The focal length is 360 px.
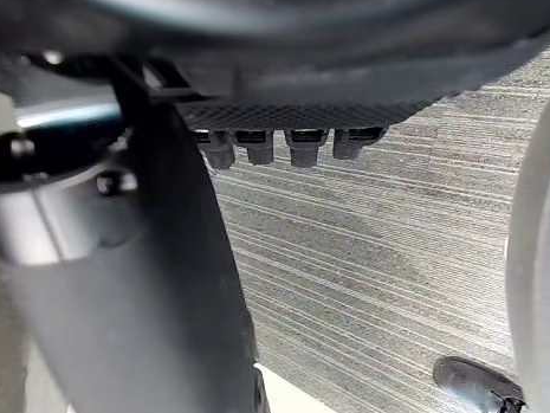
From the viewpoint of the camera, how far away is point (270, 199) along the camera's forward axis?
85.3 cm

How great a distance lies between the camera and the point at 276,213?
842 mm

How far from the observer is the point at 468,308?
60.5 centimetres

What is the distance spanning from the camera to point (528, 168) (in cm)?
10.1

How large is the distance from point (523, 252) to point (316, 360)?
0.740m

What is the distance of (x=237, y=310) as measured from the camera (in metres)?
0.069

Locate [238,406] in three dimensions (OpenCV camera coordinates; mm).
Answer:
(-7, 40, 69)

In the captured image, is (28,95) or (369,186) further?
(369,186)

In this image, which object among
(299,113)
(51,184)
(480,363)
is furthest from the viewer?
(480,363)

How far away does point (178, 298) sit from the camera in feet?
0.183

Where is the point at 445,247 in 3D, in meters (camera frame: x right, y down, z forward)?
(0.304, 0.074, 0.633)

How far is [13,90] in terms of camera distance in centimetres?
5.4

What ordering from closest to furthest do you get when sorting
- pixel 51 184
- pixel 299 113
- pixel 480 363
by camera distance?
pixel 51 184 < pixel 299 113 < pixel 480 363

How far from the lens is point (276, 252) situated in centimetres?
83.7

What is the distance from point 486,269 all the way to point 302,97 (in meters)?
0.647

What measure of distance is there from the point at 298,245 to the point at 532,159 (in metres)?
0.712

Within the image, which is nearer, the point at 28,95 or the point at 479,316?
the point at 28,95

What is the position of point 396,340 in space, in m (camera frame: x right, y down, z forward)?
(0.234, 0.259, 0.671)

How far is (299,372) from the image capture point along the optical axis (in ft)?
2.581

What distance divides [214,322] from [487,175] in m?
0.656

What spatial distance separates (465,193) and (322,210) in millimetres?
278

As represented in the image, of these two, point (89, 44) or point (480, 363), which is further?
point (480, 363)

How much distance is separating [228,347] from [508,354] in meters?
0.674
